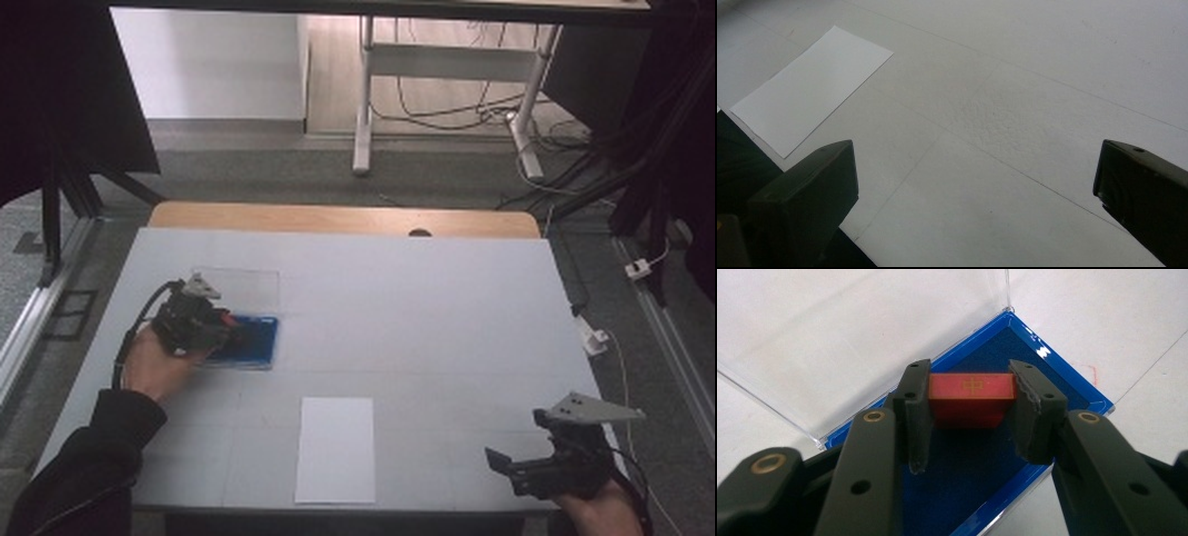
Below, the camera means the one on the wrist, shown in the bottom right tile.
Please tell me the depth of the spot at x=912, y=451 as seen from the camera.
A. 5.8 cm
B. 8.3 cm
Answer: B
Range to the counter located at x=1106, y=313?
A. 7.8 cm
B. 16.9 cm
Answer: B
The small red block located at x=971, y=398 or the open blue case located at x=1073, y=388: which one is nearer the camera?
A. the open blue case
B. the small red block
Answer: B
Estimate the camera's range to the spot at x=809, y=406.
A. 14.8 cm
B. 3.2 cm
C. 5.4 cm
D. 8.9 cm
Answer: A
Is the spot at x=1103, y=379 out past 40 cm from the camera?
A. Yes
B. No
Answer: B
